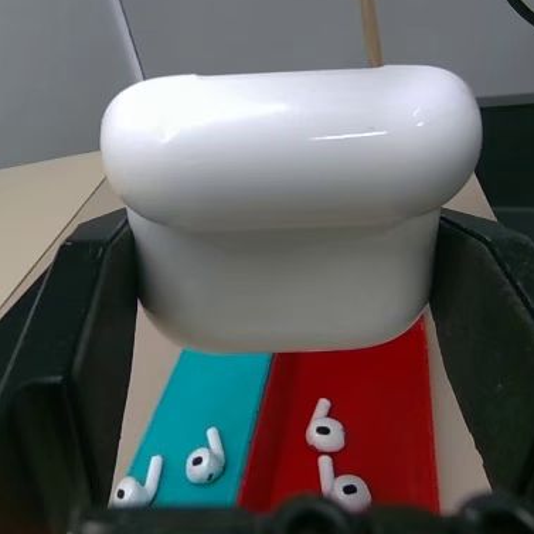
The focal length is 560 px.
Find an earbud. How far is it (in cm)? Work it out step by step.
Position in the image: (204, 463)
Edges: (189, 456), (224, 456)
Apparent span = 224 - 189 = 35 px
Real span ≈ 1.6 cm
Depth = focal length · real span / apparent span = 560 · 1.6 / 35 = 25.6 cm
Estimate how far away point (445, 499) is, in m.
0.220
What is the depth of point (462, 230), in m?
0.084
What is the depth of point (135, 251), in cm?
8.9
